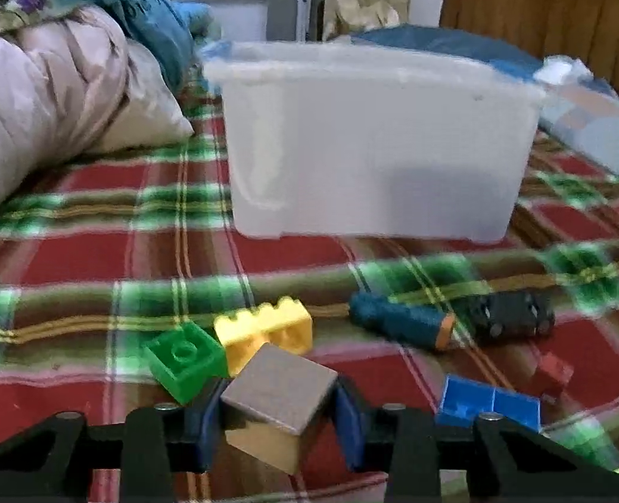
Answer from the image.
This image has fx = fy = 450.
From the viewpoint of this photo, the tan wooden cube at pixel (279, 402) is 11.9 cm away.
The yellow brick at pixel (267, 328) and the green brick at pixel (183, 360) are 4.6 cm apart.
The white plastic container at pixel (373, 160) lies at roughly 32.4 cm from the camera.
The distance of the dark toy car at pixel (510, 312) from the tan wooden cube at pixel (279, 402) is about 20.0 cm.
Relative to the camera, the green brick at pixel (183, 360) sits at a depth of 20.6 cm.
